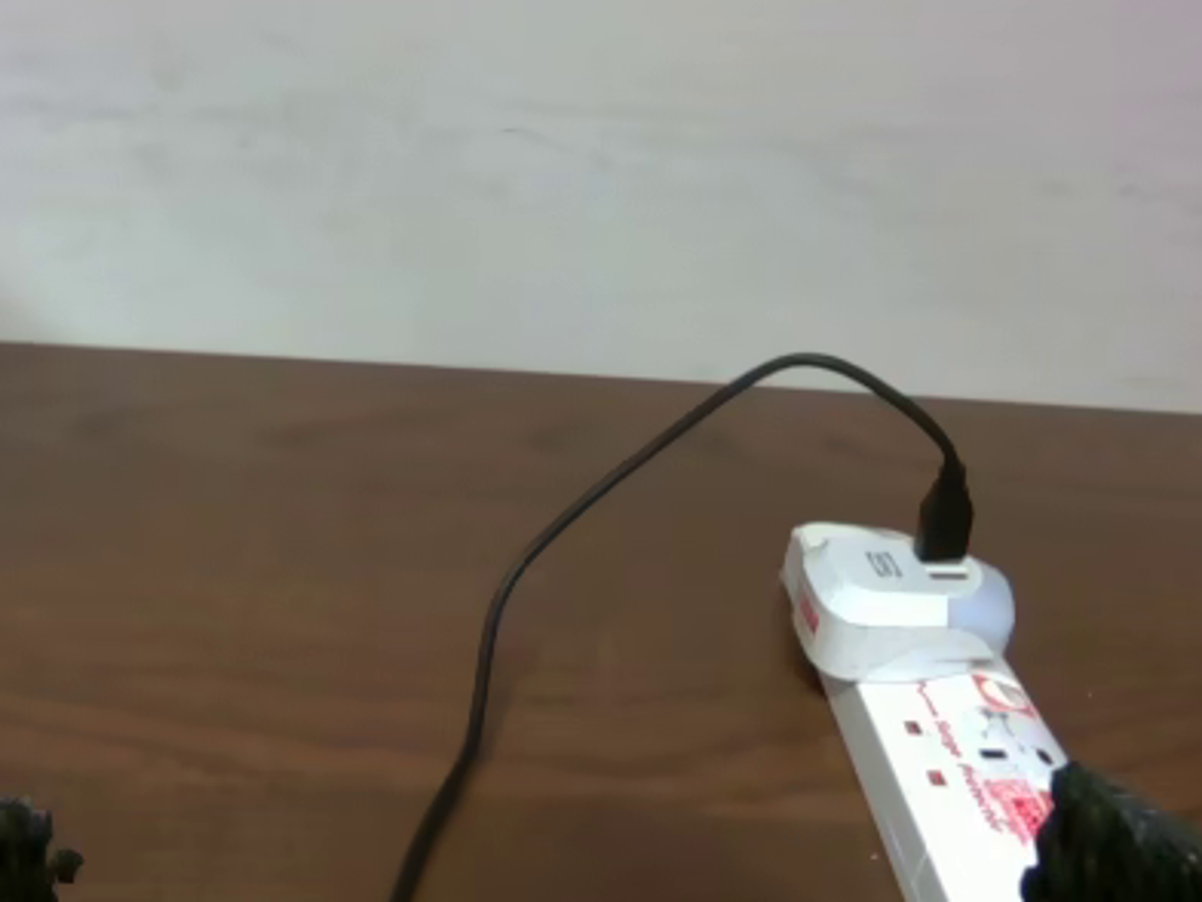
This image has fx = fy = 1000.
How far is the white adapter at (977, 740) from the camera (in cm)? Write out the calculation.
Physical size ≈ 6.1 cm
Edges: (865, 786), (1038, 716)
Size in pixels = √((1038 - 865)² + (786 - 716)²) = 187 px
Depth = focal length · physical size / size in pixels = 1000 · 6.1 / 187 = 32.6 cm
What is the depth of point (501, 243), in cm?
58.2
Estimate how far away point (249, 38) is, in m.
0.531
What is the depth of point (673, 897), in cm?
28.6
